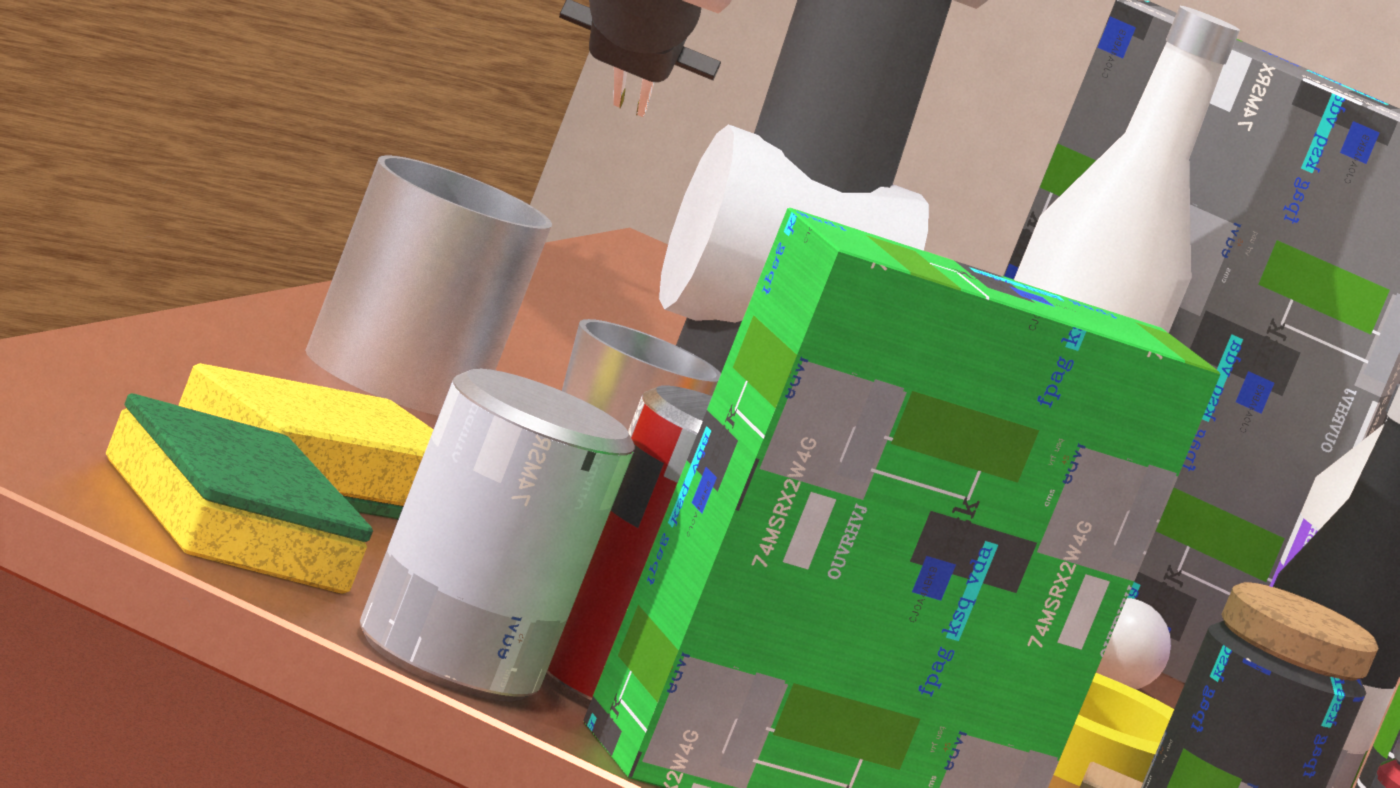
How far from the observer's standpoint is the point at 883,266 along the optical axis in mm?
1910

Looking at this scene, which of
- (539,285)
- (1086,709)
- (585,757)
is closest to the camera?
(585,757)

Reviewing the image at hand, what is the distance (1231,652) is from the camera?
6.470ft

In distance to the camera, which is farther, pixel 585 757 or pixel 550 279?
pixel 550 279

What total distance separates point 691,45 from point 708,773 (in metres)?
3.98

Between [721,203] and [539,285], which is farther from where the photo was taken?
[539,285]

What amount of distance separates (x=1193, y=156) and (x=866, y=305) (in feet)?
1.89

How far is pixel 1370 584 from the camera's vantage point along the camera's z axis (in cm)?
202.6

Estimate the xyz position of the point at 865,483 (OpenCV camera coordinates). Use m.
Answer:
(0.062, 0.033, 1.936)

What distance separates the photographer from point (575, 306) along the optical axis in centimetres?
280.2

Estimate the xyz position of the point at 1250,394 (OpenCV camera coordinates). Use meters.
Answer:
(0.260, 0.000, 2.454)

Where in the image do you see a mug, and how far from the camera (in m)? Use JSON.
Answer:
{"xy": [426, 283], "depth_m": 2.394}

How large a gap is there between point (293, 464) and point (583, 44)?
3.93 metres

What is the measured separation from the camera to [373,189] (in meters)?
2.41

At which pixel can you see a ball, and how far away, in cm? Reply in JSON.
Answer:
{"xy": [1136, 646], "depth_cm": 237.9}

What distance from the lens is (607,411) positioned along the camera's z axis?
2.27 m

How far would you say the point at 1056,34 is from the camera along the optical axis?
18.214 ft

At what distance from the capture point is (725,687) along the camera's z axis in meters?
1.94

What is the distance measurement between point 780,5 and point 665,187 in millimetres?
253
